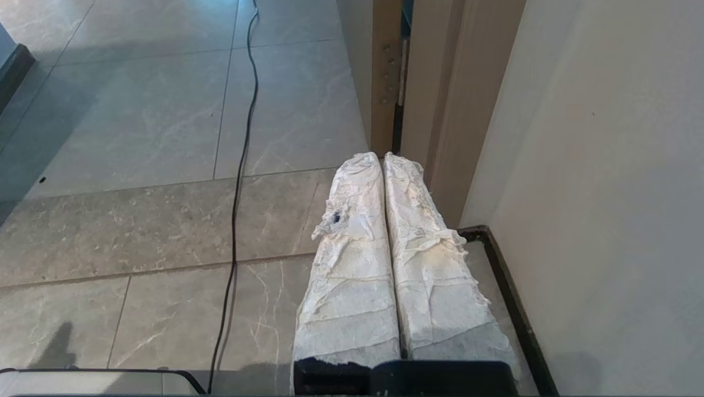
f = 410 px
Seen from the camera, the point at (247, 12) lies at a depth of 157 cm.
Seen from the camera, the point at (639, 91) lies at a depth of 46 cm.
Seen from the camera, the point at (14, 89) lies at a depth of 126 cm.
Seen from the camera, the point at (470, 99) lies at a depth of 60 cm.
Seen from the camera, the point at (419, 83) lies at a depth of 71 cm.
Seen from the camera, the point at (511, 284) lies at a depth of 82 cm.
